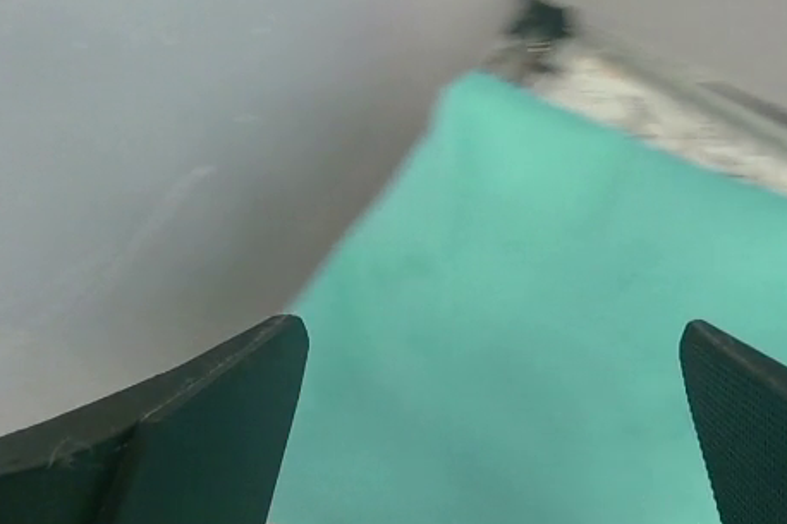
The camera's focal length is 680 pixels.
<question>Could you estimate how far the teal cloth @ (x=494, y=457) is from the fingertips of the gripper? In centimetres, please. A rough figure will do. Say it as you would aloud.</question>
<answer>Thirteen centimetres.</answer>
